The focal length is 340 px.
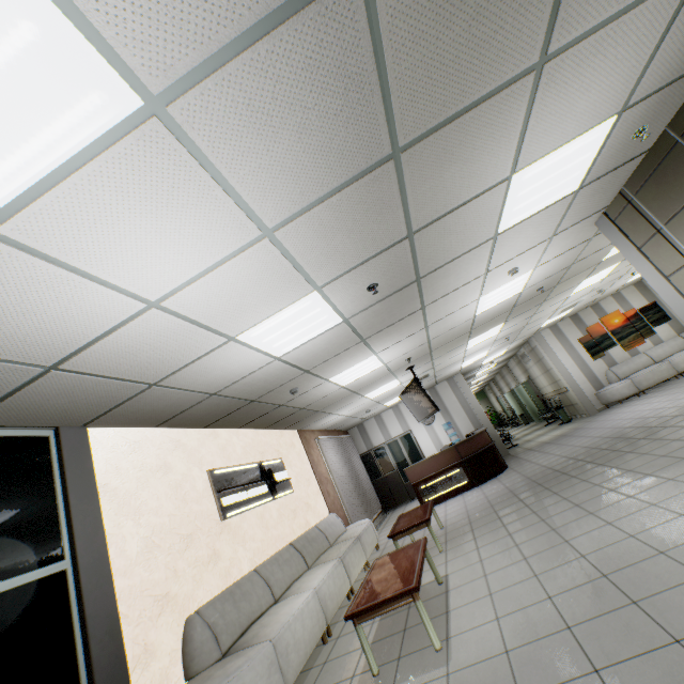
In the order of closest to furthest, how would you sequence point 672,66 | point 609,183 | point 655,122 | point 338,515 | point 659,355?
point 672,66 < point 655,122 < point 609,183 < point 338,515 < point 659,355

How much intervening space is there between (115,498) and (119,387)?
1319 millimetres

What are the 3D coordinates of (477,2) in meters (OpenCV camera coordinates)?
(0.65, -1.62, 1.64)

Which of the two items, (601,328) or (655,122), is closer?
(655,122)

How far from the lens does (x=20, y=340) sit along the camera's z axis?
226cm

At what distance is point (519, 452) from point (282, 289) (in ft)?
37.0

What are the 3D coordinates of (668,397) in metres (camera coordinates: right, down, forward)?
(8.34, 1.41, 8.73)

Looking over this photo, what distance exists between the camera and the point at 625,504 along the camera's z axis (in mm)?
4062

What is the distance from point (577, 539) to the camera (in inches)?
150

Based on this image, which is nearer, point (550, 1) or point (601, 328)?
point (550, 1)

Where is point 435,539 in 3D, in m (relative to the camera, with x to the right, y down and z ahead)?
(1.54, 3.24, 5.62)

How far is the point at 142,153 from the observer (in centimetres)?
158

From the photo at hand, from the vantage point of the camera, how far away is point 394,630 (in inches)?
149

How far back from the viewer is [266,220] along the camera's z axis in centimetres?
227

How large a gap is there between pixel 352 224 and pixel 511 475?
27.7 feet

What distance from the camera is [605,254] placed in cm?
693

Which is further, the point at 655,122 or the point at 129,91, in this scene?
the point at 655,122

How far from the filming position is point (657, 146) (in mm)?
3621

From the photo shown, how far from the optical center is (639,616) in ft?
7.72

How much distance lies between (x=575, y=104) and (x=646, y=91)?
2.68 feet

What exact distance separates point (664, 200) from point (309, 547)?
7.19 meters

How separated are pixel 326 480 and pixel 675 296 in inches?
316

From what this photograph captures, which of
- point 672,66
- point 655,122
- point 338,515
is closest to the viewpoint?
point 672,66
